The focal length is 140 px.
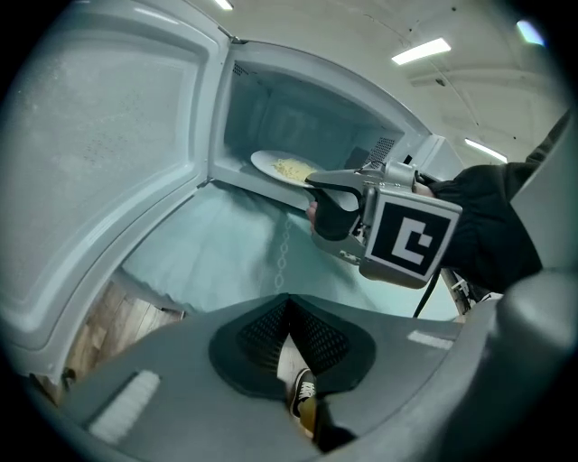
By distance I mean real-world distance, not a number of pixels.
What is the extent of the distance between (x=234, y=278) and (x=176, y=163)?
171 millimetres

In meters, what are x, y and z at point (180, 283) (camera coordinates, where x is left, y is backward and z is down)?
(0.109, -0.112, 0.056)

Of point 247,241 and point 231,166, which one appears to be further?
point 231,166

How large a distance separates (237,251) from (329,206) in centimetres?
12.7

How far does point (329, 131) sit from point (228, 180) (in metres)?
0.342

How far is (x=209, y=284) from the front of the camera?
0.124 metres

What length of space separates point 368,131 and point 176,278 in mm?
451

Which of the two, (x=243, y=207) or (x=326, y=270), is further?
(x=243, y=207)

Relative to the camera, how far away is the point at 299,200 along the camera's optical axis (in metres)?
0.253

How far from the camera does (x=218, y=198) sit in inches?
8.66

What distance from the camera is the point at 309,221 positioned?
272 mm

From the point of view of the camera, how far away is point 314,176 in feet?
0.583

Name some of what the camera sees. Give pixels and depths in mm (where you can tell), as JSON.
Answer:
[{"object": "open white microwave", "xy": [297, 108], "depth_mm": 326}, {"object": "white plate", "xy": [265, 161]}]

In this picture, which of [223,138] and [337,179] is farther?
[223,138]

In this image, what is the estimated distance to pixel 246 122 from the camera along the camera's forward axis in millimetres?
279

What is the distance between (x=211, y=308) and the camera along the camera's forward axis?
0.360 ft

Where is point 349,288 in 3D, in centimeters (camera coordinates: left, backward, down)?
(-9.6, -19.0, 9.3)

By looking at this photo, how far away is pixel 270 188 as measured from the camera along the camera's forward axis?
24.0cm
